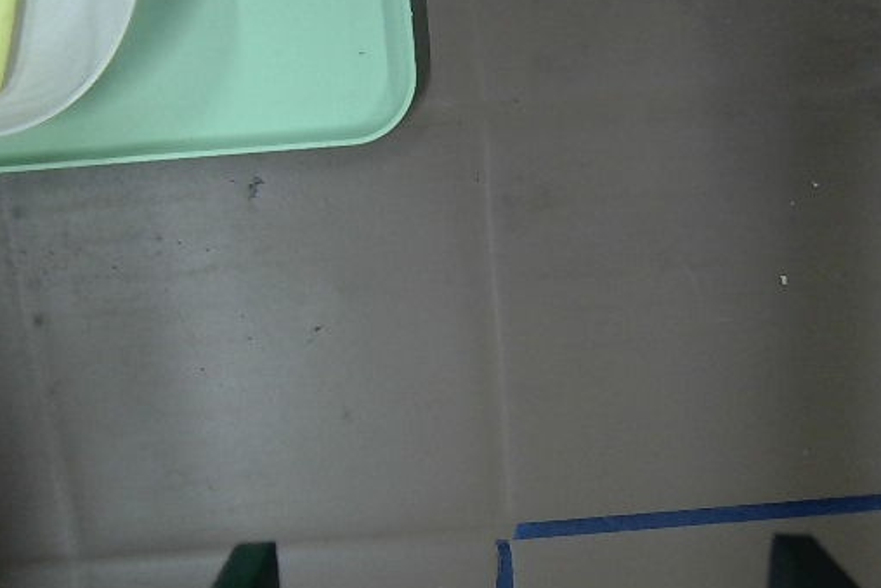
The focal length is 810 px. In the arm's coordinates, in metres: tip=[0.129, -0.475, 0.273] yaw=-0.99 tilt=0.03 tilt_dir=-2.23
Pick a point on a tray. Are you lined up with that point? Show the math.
Tray: at (269, 42)
Where the gripper would land: (478, 304)
Offset right in the picture ~ -0.103 m
Offset up in the picture ~ 0.138 m
Picture right, in the arm's axes = (cos(yaw), sin(yaw)) = (cos(-0.99), sin(-0.99)) = (0.549, -0.836)
Picture up, in the arm's axes = (-sin(yaw), cos(yaw)) = (0.836, 0.549)
Move = offset right * picture right + offset up * picture up = -0.103 * (0.549, -0.836) + 0.138 * (0.836, 0.549) = (0.059, 0.162) m
New position = tip + move = (0.129, -0.475) + (0.059, 0.162) = (0.188, -0.313) m
Distance to move = sqrt(0.059**2 + 0.162**2) = 0.172 m
Lined up (within 0.02 m)? 0.172 >= 0.02, so no
